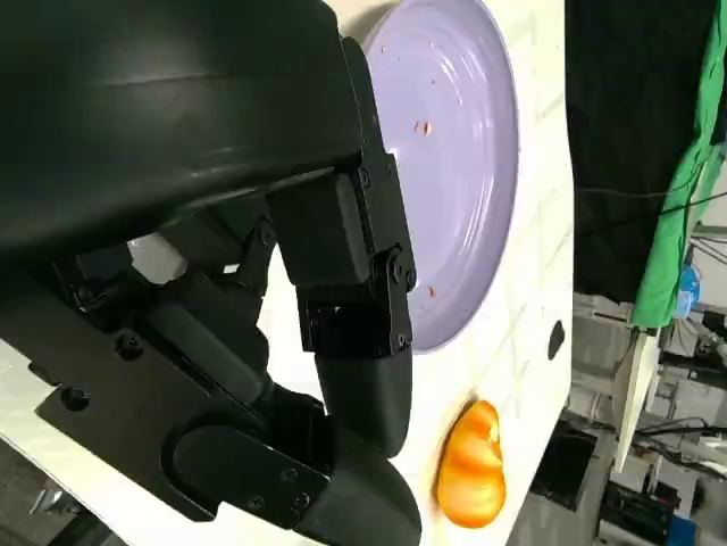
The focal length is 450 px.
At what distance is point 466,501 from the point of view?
397 millimetres

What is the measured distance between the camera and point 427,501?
40.8 centimetres

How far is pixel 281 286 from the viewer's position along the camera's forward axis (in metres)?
0.22

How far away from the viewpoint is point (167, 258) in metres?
0.17

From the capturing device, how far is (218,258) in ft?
0.56
